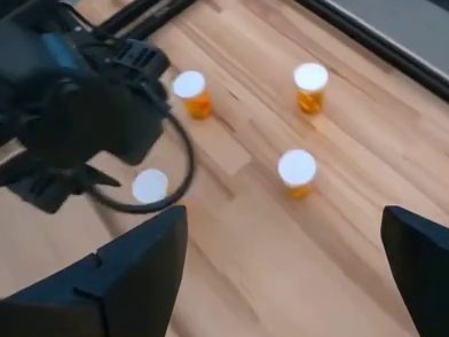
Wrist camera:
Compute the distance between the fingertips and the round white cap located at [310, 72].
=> My estimate: 41.5cm.
